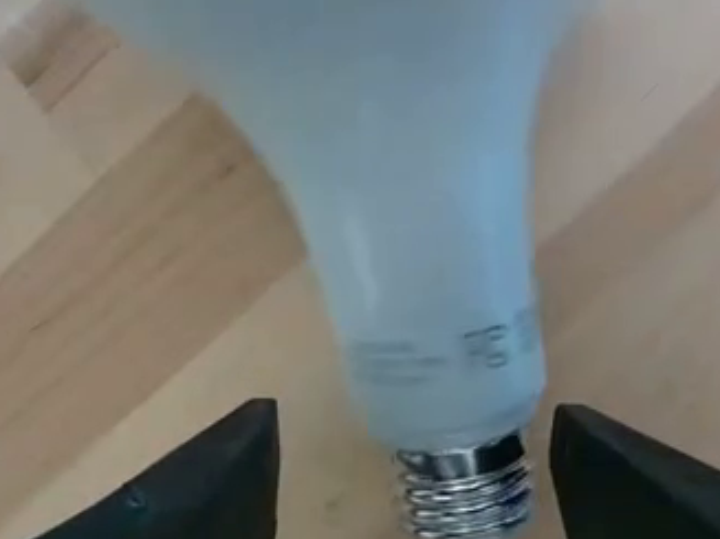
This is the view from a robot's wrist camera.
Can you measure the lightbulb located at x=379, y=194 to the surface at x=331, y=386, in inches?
about 1.9 inches
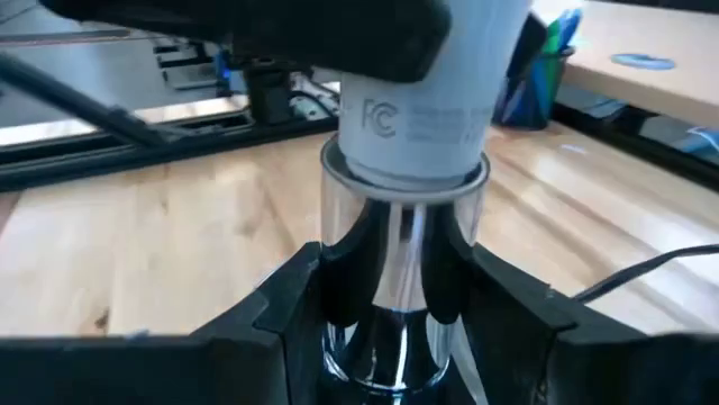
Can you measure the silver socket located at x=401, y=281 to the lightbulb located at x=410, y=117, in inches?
about 1.5 inches
